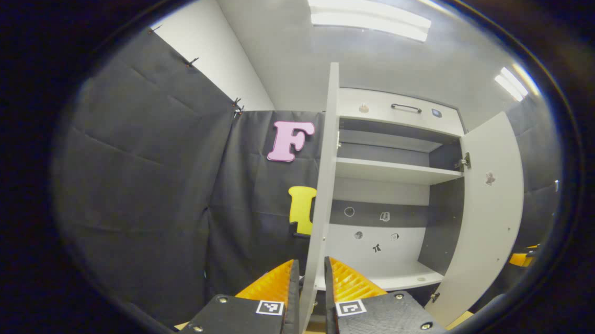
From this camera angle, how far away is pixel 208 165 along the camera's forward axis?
0.955 m

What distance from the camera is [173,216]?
77.0cm

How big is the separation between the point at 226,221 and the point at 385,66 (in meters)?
1.952

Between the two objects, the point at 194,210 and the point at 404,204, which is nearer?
the point at 404,204

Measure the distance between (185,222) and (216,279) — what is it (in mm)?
452

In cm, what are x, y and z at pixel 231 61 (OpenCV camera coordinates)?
(-77.2, -137.4, 144.4)

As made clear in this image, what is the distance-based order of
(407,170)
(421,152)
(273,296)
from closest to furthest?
1. (273,296)
2. (407,170)
3. (421,152)

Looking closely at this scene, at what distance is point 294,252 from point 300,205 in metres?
0.282

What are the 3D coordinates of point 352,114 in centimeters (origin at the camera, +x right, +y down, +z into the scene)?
(18.1, -20.7, 51.9)

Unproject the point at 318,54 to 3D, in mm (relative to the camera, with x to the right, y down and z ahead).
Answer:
(192, -1364, 1383)

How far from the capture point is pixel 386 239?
0.621 m

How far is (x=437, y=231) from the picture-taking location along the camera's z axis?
48.4cm

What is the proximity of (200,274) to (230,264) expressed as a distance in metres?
0.246

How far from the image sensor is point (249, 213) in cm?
84.2

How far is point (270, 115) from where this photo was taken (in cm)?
106.8

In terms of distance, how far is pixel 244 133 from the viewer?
1.043 metres

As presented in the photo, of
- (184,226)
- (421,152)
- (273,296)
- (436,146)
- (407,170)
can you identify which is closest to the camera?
(273,296)

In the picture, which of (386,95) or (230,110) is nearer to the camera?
(386,95)

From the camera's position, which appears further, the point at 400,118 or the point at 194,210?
the point at 194,210

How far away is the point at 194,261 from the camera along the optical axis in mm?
717

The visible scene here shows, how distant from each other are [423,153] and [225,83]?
184.5cm

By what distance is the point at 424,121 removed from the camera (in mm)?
457

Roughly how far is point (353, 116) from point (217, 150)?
2.841 feet
